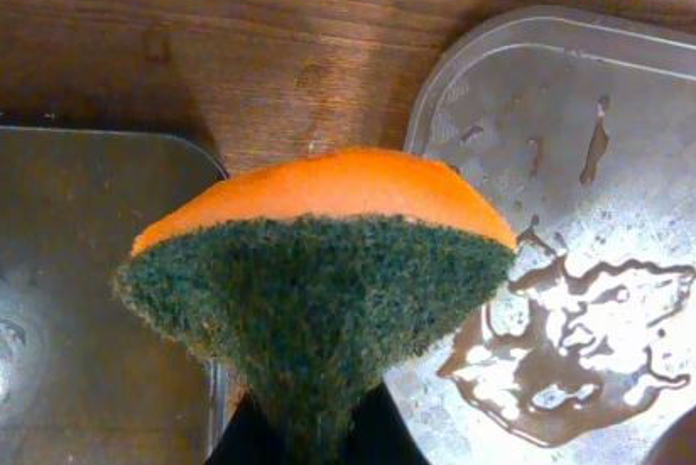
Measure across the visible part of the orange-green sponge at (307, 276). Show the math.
True size ≈ 4.2 cm
Edge pixels: (221, 364), (423, 160)
Size in pixels = √((423 − 221)² + (364 − 160)²) = 287 px
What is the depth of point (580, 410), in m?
0.280
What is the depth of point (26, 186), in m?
0.216
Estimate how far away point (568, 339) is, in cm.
26.3
